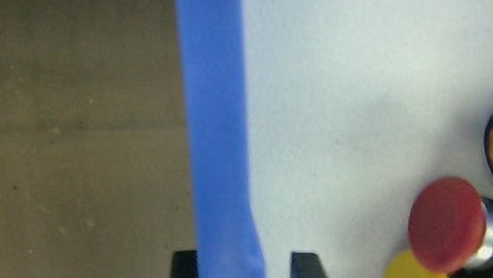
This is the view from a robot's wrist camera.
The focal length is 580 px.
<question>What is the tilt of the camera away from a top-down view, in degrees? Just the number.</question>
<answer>23</answer>
